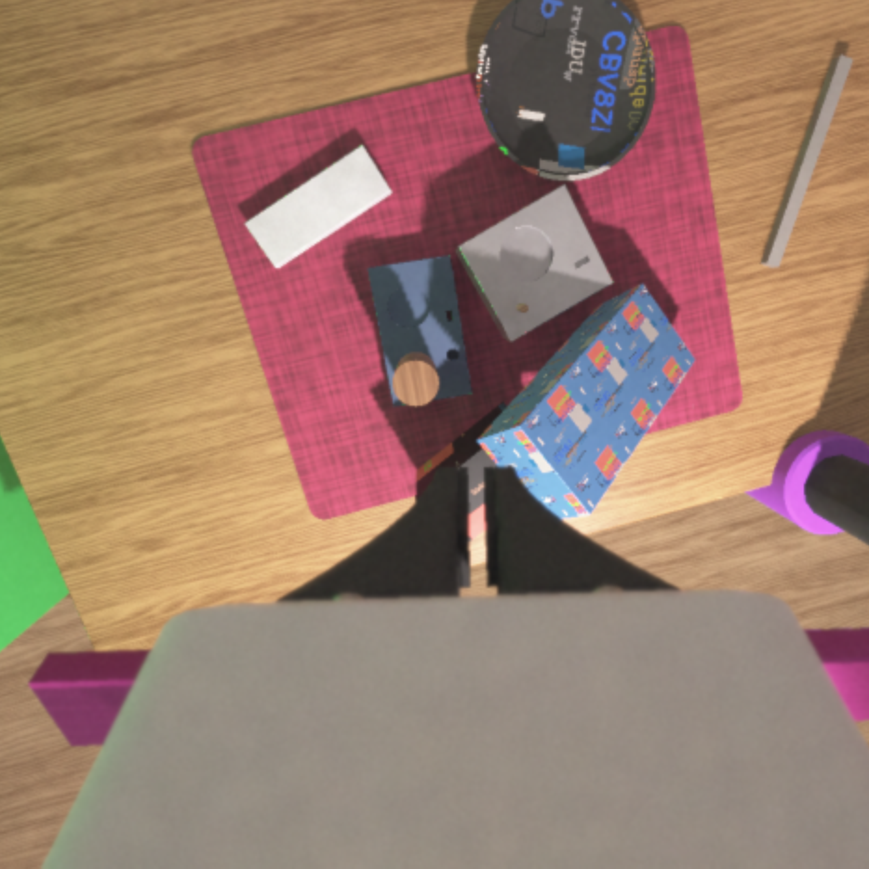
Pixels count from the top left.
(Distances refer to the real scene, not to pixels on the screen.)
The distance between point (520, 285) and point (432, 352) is 85 mm.
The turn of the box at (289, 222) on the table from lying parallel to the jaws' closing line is 31°.
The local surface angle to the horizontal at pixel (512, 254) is 2°.
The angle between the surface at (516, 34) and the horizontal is 28°.
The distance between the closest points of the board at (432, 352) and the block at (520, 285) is 6 mm.
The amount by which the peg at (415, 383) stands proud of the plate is 61 mm.
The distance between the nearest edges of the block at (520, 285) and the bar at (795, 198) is 140 mm.
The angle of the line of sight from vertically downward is 13°.
